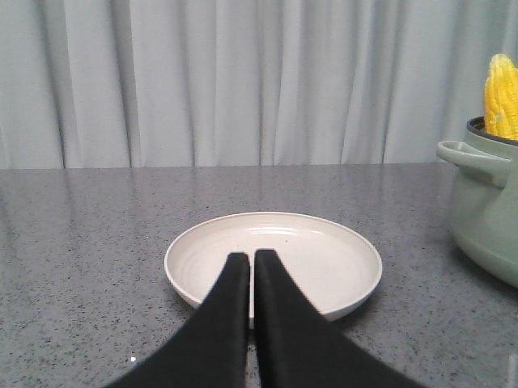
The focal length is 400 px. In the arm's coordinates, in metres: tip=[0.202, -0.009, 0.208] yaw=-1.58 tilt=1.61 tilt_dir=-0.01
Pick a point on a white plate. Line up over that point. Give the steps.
White plate: pixel (324, 259)
Going straight down, the gripper lands: below the image
Offset right in the image ~ 0.079 m
Offset up in the image ~ 0.245 m
Image right, in the arm's axes = (cos(yaw), sin(yaw)) = (cos(-1.58), sin(-1.58)) = (-0.009, -1.000)
Image up, in the arm's axes = (-sin(yaw), cos(yaw)) = (1.000, -0.009)
Move = offset right * image right + offset up * image up = 0.079 * (-0.009, -1.000) + 0.245 * (1.000, -0.009) = (0.244, -0.081) m
New position = tip + move = (0.202, -0.009) + (0.244, -0.081) = (0.446, -0.090) m
Length of the move = sqrt(0.244**2 + (-0.081)**2) = 0.257 m
Already lined up (within 0.02 m)? 0.257 >= 0.02, so no
